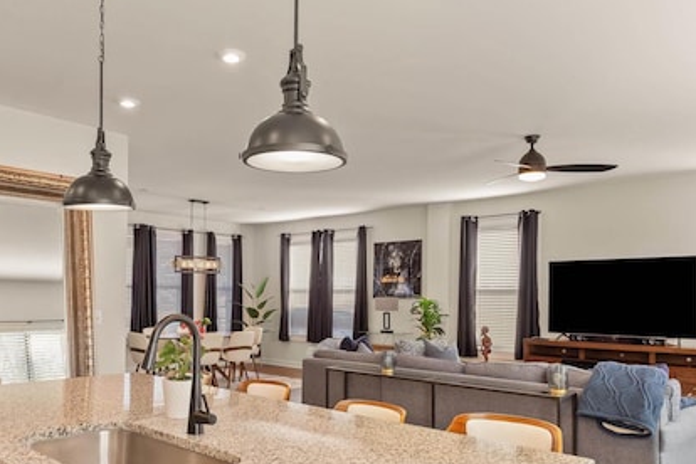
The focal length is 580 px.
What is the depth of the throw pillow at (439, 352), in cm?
548.8
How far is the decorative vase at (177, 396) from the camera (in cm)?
203.1
